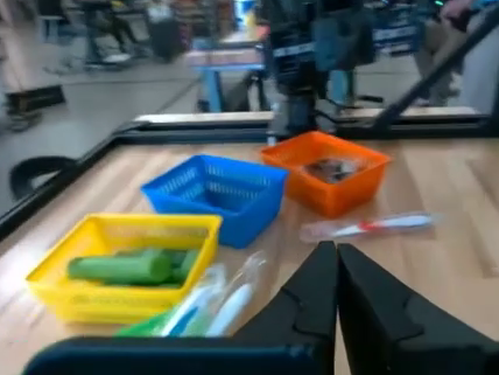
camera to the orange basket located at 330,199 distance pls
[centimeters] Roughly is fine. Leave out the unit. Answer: 45
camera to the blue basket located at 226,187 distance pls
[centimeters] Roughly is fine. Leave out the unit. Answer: 51
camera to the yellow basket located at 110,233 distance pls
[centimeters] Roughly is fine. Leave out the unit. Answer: 40
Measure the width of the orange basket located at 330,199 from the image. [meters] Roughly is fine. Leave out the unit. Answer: 0.16
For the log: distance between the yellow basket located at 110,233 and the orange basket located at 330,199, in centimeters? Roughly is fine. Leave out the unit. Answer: 24
